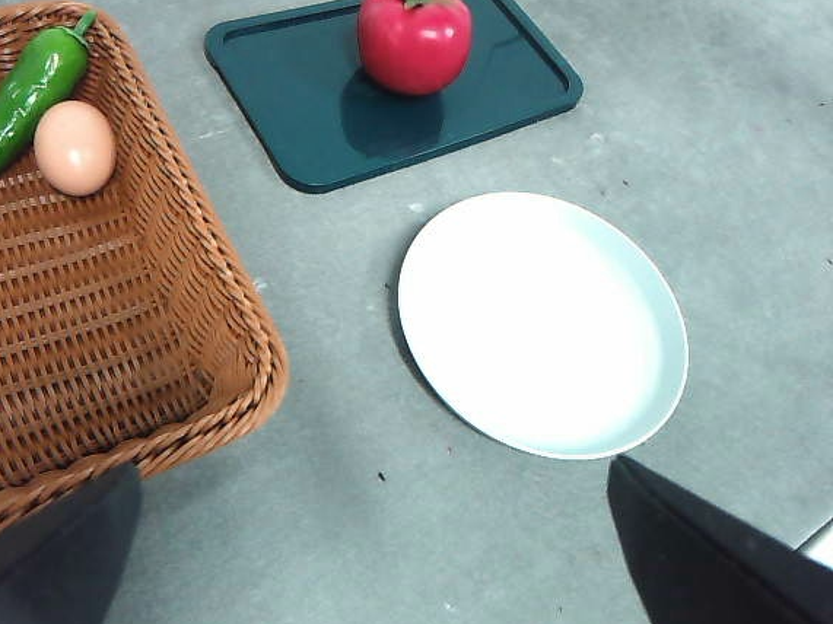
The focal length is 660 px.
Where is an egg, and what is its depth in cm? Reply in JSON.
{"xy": [75, 146], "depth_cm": 37.0}
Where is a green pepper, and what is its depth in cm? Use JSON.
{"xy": [0, 112], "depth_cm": 37.6}
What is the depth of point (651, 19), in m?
0.621
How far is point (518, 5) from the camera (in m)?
0.581
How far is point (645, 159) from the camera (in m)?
0.526
